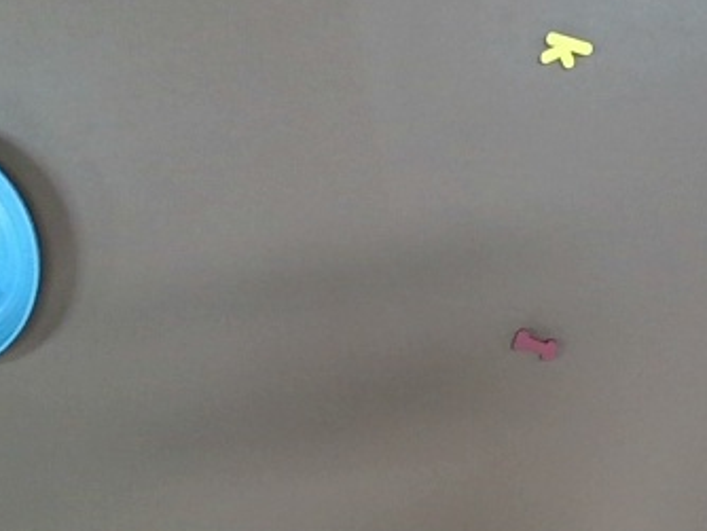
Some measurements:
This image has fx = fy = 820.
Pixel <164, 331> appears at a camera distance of 68.3cm.
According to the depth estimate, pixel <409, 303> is 63.6cm from the camera.
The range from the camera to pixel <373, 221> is 62.9cm.
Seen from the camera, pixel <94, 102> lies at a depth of 65.8cm.
